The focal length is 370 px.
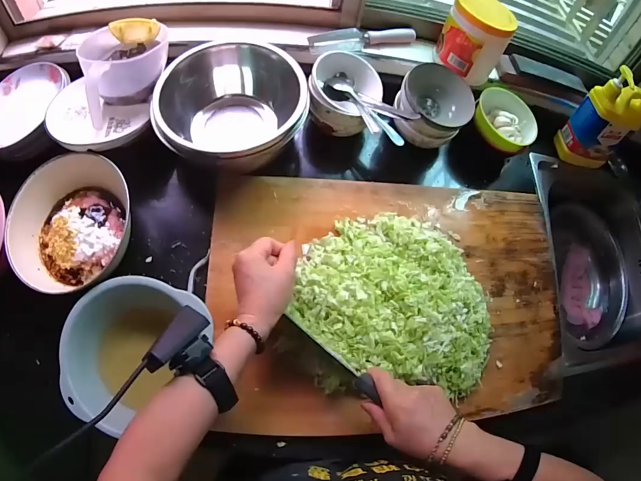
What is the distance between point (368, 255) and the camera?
0.48 metres

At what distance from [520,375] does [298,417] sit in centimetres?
33.2

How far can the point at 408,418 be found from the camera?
0.34 m

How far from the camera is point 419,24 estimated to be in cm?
56.4

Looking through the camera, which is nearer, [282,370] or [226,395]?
[226,395]

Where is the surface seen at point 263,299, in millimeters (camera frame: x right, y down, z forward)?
(-57, 59, 363)

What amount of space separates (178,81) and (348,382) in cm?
46.0

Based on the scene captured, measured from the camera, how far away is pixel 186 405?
0.27 metres

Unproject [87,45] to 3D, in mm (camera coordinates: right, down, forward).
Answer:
(-350, -293, 417)

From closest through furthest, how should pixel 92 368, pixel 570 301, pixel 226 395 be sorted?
pixel 226 395
pixel 92 368
pixel 570 301

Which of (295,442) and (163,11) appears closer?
(295,442)

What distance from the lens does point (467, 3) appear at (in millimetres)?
438

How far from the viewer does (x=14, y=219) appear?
389 mm

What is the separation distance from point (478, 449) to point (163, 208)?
52.8 centimetres

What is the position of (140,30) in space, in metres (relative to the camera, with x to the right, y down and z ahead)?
(-0.281, -0.331, 0.462)

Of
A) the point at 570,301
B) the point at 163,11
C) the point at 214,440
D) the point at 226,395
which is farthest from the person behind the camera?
the point at 570,301

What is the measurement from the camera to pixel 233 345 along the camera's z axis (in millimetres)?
329

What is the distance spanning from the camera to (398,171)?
0.69m

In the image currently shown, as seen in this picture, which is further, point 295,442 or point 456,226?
point 456,226

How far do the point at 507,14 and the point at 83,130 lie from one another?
0.69 meters

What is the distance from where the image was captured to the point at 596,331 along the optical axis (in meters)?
0.67

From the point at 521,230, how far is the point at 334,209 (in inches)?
12.70

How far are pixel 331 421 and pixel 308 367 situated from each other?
78 millimetres
